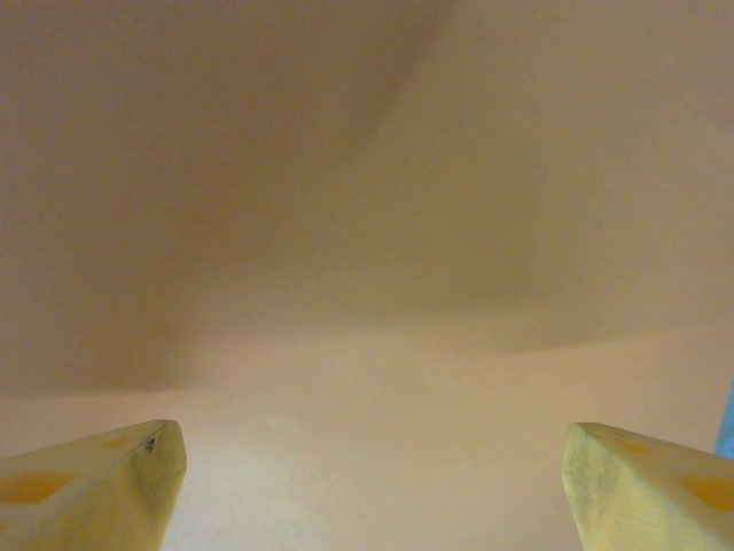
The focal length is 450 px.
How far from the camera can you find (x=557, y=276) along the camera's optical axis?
0.346 feet

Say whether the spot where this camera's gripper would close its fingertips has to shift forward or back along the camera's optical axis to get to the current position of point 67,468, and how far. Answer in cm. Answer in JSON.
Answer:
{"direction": "back", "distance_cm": 2.4}

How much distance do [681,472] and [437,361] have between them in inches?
2.09

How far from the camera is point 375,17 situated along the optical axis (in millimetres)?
84

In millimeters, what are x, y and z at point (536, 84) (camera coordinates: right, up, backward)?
(34, 39, -91)

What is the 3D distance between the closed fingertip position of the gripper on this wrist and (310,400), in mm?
23

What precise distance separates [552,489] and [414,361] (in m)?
0.061

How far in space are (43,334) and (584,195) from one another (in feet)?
0.412

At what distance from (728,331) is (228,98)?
132 millimetres

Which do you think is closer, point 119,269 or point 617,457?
point 617,457

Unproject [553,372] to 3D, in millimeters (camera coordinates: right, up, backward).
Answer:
(48, -25, -114)

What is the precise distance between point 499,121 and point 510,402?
70mm

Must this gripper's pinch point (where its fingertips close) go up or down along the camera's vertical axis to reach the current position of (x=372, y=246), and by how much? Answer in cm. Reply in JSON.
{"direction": "up", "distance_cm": 3.6}

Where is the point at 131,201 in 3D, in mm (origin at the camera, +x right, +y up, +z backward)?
(-49, 15, -93)

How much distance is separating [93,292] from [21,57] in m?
0.047

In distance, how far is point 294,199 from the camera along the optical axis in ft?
0.312

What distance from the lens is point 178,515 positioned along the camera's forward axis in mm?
122

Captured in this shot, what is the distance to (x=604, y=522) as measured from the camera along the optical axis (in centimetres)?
7.9

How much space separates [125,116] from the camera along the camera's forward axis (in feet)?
0.286

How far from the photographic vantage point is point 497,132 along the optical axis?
93 mm

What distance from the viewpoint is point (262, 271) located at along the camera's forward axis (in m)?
0.100

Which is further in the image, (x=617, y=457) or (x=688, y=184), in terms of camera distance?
(x=688, y=184)

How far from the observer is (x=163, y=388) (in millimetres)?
108

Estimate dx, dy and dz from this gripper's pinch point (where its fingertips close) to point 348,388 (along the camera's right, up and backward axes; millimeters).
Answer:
(-6, 2, -16)

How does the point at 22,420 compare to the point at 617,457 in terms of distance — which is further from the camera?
the point at 22,420
